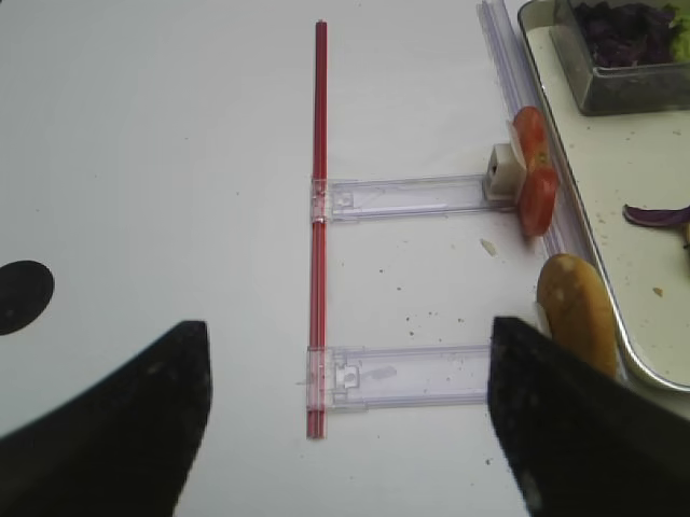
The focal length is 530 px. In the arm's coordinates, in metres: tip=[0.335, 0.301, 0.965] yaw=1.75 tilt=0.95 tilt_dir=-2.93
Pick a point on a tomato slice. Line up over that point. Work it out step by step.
Tomato slice: pixel (537, 198)
Spot straight below the gripper: (359, 490)
Offset right in the picture ≈ 0.119 m
Offset up in the picture ≈ 0.162 m
Picture right, in the arm's axes = (cos(yaw), sin(yaw)) = (cos(1.75), sin(1.75)) = (-0.178, 0.984)
Picture up, in the arm's axes = (-sin(yaw), cos(yaw)) = (-0.984, -0.178)
Move = offset right × picture right + offset up × picture up = 0.119 × (-0.178, 0.984) + 0.162 × (-0.984, -0.178) = (-0.181, 0.088) m
Target = tip + move = (0.335, 0.301) + (-0.181, 0.088) = (0.154, 0.389) m
Distance to move = √((-0.181)² + 0.088²) = 0.201 m
Lined up already (within 0.02 m)? 0.201 ≥ 0.02, so no
